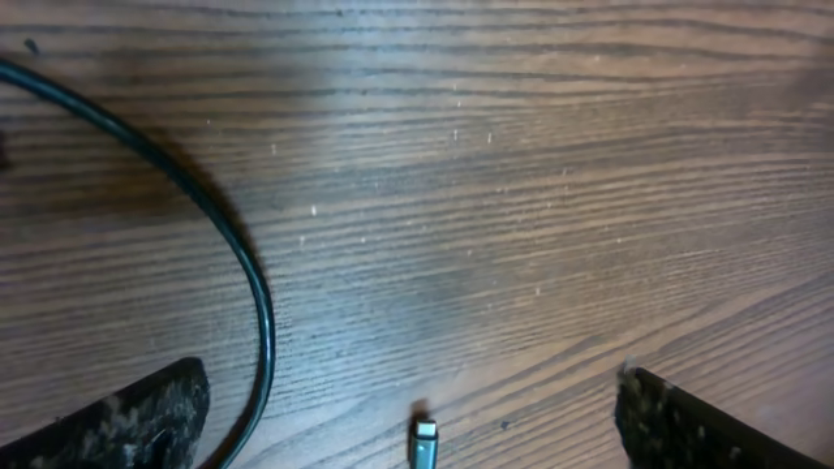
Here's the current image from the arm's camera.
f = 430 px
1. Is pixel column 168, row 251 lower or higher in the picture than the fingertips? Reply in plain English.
Pixel column 168, row 251 is higher in the picture.
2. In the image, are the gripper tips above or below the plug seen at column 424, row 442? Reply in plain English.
The gripper tips appear above the plug seen at column 424, row 442 in the image.
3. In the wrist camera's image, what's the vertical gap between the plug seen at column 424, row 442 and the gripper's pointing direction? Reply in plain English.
In the gripper's frame, the plug seen at column 424, row 442 sits relative to its pointing line, up or down, at 83 millimeters down.
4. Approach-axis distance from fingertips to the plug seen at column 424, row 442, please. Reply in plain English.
Along where the gripper points, the separation between its tips and the plug seen at column 424, row 442 is 50 millimeters.
